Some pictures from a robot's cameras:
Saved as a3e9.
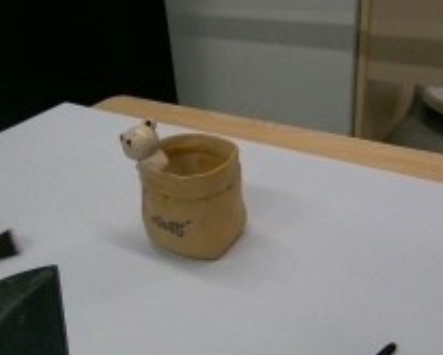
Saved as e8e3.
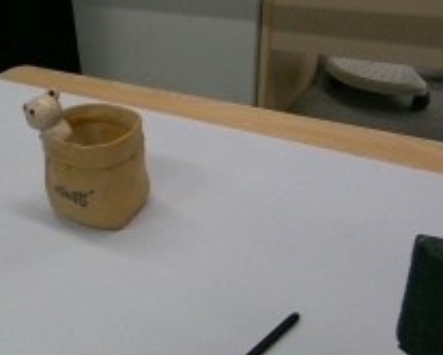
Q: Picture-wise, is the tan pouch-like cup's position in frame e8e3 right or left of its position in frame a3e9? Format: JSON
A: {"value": "left"}
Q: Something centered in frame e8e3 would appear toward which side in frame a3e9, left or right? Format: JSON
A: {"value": "right"}
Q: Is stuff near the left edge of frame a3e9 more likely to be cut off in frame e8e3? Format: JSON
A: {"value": "yes"}
